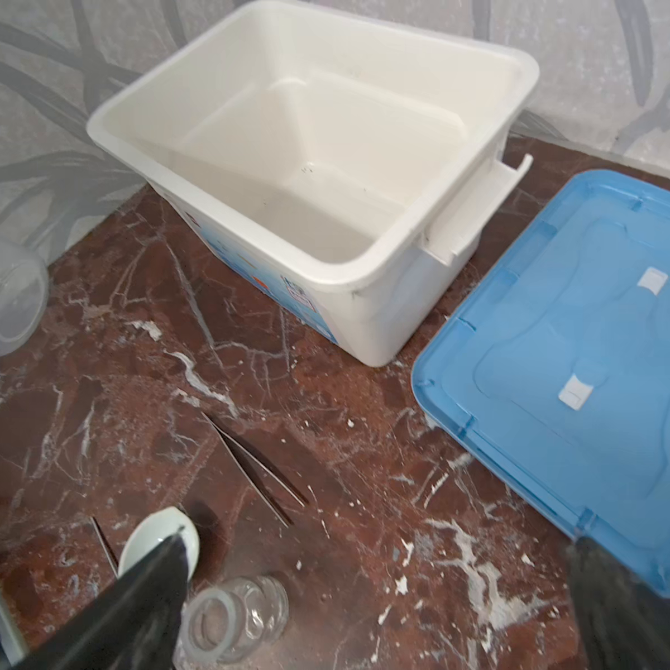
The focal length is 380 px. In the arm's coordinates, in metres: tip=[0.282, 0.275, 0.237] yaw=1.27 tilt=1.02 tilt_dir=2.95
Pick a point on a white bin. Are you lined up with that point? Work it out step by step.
White bin: at (376, 316)
Going straight down, the gripper lands at: (419, 571)
Offset right in the picture ≈ -0.016 m
Offset up in the picture ≈ 0.151 m
Picture right, in the arm's axes = (cos(yaw), sin(yaw)) = (cos(1.27), sin(1.27)) = (0.296, 0.955)
Picture up, in the arm's axes = (-sin(yaw), cos(yaw)) = (-0.955, 0.296)
Move = offset right · picture right + offset up · picture up = -0.016 · (0.296, 0.955) + 0.151 · (-0.955, 0.296) = (-0.149, 0.029) m
Target = tip + move = (0.282, 0.275) + (-0.149, 0.029) = (0.133, 0.304) m
Distance to move = √((-0.149)² + 0.029²) = 0.152 m
Lined up (within 0.02 m)? 0.152 ≥ 0.02, so no
